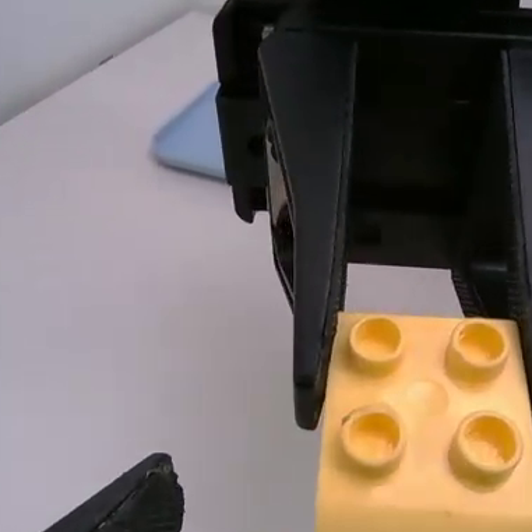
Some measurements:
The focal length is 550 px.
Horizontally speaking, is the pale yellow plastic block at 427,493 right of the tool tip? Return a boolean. True
